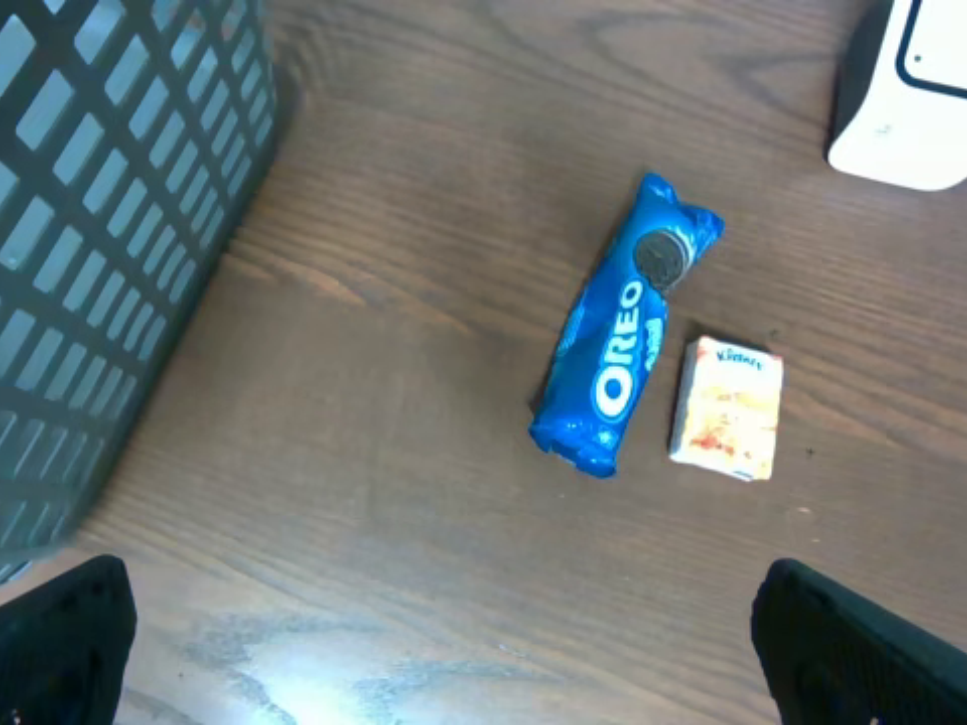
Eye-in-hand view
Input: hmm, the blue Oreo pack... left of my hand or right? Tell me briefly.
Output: Right, no doubt.
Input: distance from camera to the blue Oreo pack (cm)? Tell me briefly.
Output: That's 38.7 cm.
